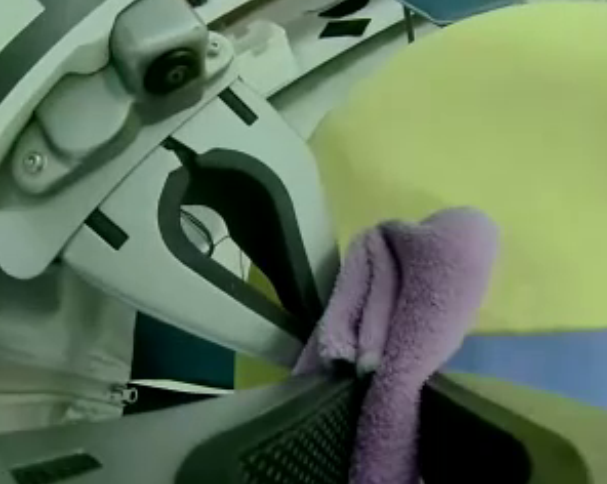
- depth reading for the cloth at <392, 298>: 10.6 centimetres
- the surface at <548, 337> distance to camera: 10.4 centimetres
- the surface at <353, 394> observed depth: 9.6 centimetres
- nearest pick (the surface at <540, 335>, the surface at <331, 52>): the surface at <540, 335>
